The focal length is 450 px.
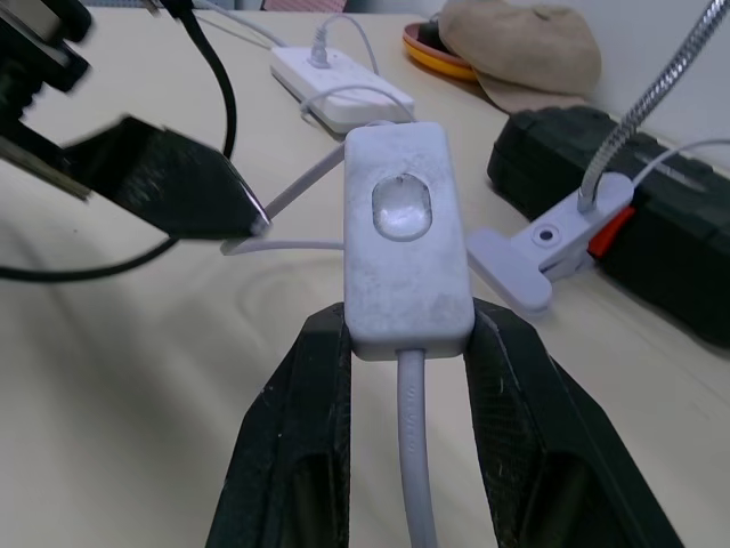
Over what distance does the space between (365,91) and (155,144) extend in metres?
0.32

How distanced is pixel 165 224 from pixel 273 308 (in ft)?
0.40

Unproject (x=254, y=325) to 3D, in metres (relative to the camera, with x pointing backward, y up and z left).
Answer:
(-0.236, -0.028, 0.055)

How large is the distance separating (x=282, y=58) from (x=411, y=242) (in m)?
0.44

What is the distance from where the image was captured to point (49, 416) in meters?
0.18

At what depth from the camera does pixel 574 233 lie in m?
0.29

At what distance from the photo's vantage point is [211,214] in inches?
5.05

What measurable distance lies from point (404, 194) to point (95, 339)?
18.3 cm

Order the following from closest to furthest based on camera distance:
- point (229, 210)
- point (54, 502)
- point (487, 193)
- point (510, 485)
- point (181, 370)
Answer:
point (510, 485)
point (229, 210)
point (54, 502)
point (181, 370)
point (487, 193)

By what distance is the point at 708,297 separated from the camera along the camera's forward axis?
28.2cm

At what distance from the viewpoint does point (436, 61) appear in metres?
0.60

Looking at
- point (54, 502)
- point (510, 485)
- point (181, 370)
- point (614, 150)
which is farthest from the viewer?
point (614, 150)

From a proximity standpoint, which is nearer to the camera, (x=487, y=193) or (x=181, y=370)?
(x=181, y=370)

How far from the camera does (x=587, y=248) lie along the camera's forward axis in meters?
0.31

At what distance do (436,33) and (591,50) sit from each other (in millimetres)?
210

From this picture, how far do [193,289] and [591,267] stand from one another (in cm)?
27.7

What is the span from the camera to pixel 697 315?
0.29 meters

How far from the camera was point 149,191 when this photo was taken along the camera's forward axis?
136 millimetres

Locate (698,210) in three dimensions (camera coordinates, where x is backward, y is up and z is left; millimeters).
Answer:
(-288, 41, -219)

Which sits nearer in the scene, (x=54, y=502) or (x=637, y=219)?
(x=54, y=502)

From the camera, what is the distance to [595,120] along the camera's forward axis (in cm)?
39.9

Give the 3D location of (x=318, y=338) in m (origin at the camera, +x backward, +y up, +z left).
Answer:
(-0.080, -0.012, 0.007)
